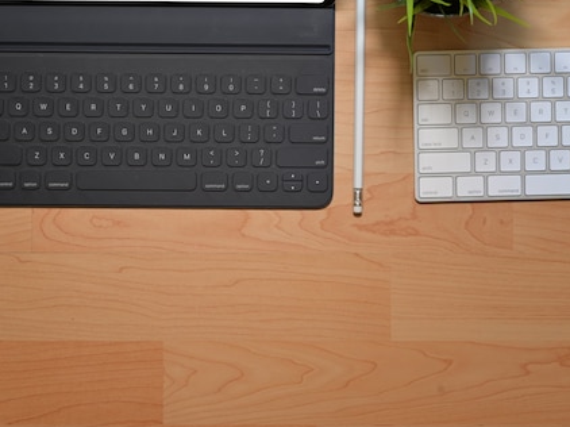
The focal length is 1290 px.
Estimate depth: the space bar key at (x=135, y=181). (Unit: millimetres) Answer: Roughly 971 mm
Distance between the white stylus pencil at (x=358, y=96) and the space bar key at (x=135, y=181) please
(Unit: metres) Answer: Roughly 0.179 m
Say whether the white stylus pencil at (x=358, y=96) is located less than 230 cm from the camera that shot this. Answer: Yes
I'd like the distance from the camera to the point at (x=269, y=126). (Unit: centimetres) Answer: Roughly 97.3 cm
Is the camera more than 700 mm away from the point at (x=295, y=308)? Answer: Yes
